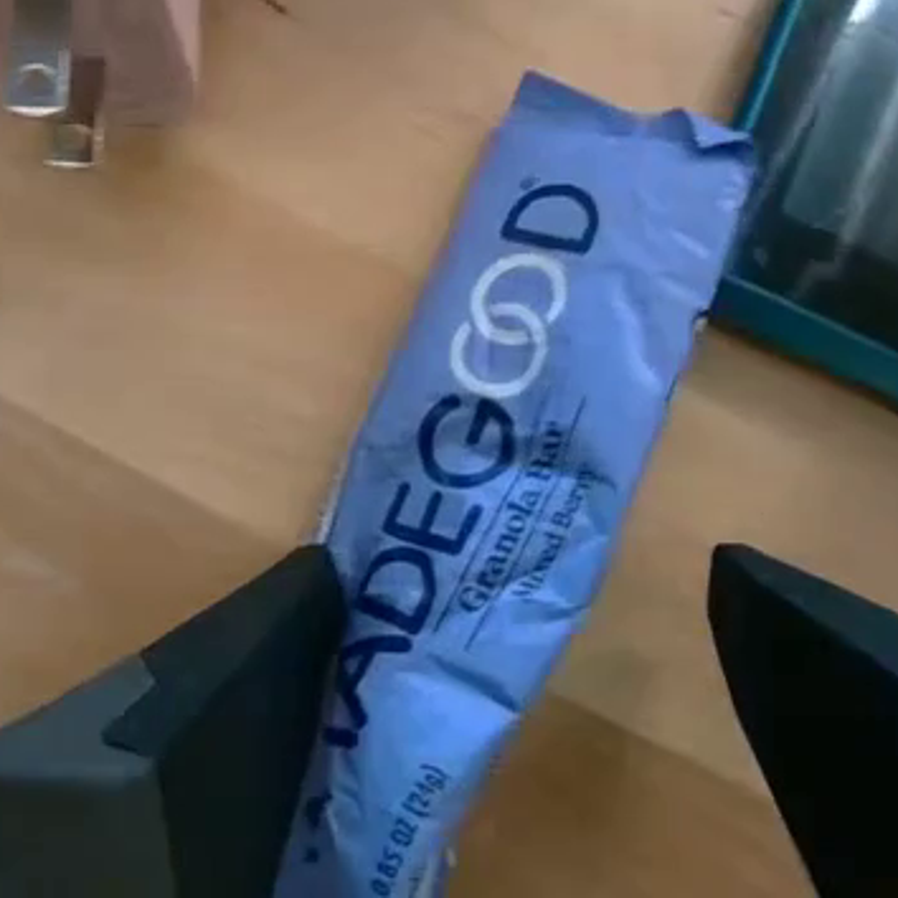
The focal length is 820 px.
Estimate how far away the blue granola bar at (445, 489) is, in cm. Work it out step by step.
Physical span ≈ 3.5 cm
Opposite edges: (350, 452), (610, 555)
Span in pixels = √((610 - 350)² + (555 - 452)²) = 280 px
Distance = focal length × physical span / span in pixels = 820 × 3.5 / 280 = 10.2 cm
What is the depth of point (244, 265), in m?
0.117
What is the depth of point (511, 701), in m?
0.094
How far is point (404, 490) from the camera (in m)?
0.101
